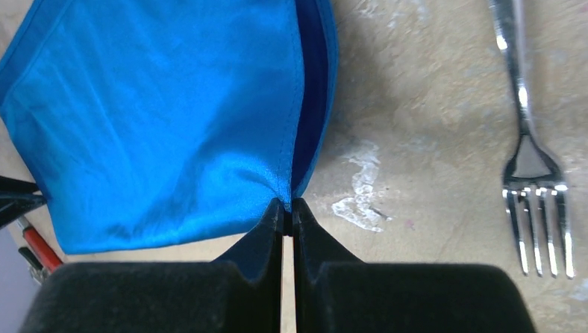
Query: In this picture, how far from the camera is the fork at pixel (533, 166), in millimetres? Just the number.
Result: 143
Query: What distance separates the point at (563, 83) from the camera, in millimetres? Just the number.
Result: 128
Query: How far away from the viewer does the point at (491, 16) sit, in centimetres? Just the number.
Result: 13.2
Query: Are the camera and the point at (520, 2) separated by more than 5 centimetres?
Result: yes
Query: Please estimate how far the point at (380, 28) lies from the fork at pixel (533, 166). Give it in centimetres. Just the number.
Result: 9.3
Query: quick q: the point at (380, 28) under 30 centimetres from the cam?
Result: yes
